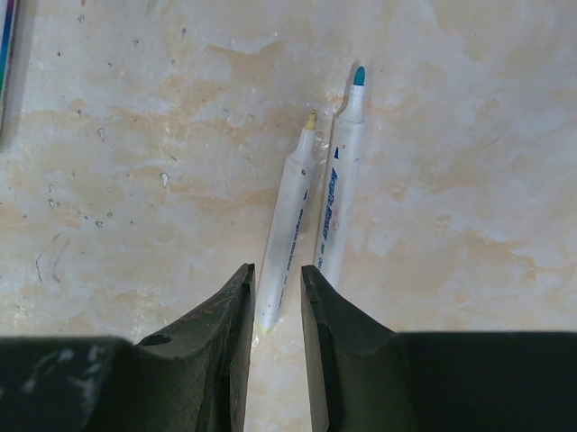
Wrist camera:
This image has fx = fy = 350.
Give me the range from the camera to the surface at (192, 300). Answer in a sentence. Relative to the camera, the surface at (192, 300) sits at a depth of 18.3 centimeters.
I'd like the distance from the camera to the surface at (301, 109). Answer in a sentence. In camera coordinates, the surface at (301, 109) has a depth of 14.2 centimeters.
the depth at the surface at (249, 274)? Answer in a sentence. The z-distance from the camera to the surface at (249, 274) is 12.6 centimeters.
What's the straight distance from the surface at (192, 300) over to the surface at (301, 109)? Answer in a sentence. Measured in 3D, the distance from the surface at (192, 300) to the surface at (301, 109) is 11.0 centimeters.
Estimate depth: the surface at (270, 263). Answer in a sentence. The scene depth at the surface at (270, 263) is 17.1 centimeters.
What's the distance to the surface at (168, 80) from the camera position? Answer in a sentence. The surface at (168, 80) sits 13.5 centimeters from the camera.
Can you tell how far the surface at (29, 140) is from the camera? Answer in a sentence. The surface at (29, 140) sits 14.2 centimeters from the camera.
